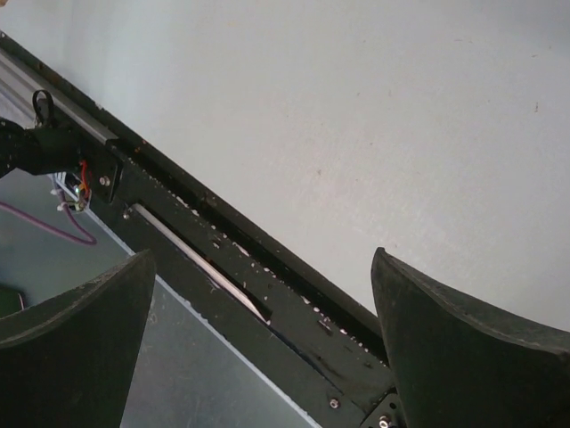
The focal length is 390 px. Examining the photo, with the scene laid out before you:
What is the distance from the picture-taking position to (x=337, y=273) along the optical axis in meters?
0.371

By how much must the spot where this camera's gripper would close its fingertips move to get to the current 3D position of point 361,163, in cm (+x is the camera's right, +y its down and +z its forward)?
(7.4, -6.0, 18.6)

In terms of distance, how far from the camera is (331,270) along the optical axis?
374 mm

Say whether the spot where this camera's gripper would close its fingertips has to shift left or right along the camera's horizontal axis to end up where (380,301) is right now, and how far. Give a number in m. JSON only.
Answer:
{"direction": "right", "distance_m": 0.043}

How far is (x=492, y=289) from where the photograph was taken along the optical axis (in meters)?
0.304

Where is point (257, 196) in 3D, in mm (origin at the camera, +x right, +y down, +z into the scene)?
(-29, -18, 400)

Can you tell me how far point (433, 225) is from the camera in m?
0.316

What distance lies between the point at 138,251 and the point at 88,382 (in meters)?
0.453

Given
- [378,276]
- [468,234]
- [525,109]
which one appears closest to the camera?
[378,276]

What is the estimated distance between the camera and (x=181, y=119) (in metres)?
0.431

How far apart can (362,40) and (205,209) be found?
250 millimetres

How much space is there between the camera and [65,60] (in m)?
0.518

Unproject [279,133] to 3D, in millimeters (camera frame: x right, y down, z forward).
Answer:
(-6, -78, 371)

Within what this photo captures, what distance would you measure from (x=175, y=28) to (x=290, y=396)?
1.388ft

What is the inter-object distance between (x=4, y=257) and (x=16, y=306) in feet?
0.342

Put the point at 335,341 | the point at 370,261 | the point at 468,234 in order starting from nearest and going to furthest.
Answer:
the point at 468,234 → the point at 370,261 → the point at 335,341

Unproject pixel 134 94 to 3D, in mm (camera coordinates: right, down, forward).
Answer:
(-186, -147, 462)

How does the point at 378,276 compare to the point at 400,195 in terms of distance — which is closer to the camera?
the point at 378,276

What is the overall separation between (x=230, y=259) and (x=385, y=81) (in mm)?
248

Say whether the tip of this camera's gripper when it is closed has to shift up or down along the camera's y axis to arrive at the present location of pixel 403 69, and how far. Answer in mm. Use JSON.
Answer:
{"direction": "up", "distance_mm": 129}

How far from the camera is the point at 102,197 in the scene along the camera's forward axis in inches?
20.64

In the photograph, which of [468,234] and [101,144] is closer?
[468,234]

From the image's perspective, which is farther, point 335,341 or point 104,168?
point 104,168

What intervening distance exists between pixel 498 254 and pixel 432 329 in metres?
0.235

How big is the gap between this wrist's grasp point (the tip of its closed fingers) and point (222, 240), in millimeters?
294

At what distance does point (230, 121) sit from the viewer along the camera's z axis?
1.304 ft

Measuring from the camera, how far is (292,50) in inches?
13.58
